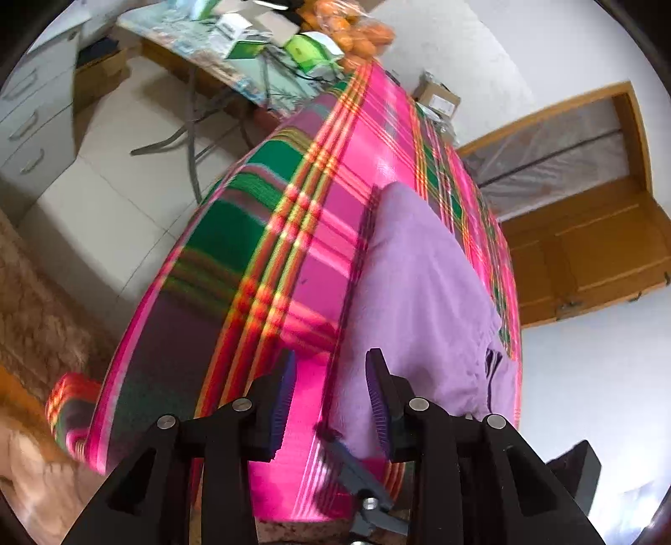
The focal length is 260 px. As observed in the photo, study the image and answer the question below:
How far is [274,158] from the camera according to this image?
0.16m

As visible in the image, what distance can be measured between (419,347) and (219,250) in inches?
6.06

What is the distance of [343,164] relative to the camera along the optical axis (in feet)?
0.70

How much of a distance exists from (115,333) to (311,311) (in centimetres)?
72.1

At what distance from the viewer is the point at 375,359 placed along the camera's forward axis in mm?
108

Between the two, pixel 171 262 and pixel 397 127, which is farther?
pixel 397 127

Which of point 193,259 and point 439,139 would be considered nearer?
point 193,259

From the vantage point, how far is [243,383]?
116mm

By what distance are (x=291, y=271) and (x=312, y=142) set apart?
4.73 inches

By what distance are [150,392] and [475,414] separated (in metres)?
0.27

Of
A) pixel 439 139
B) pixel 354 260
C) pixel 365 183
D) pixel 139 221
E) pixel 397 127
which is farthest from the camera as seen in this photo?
pixel 139 221

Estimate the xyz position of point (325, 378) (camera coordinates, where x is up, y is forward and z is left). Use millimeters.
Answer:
(-54, 150, 6)

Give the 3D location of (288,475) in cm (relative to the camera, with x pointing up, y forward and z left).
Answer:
(-10.4, 11.5, 2.6)

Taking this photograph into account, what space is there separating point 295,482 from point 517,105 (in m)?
1.69

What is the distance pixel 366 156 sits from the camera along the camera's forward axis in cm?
24.5

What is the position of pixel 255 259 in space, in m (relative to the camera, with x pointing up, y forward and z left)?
(0.016, 0.138, 0.044)

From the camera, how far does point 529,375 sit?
115.4 centimetres

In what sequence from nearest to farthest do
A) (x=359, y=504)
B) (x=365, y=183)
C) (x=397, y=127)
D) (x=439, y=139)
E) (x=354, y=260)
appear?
(x=359, y=504) → (x=354, y=260) → (x=365, y=183) → (x=397, y=127) → (x=439, y=139)

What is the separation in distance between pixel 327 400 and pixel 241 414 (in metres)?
0.09

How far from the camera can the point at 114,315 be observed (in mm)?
537

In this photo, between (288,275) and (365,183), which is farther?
(365,183)

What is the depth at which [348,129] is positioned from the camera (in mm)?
237

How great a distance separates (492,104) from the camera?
37.15 inches
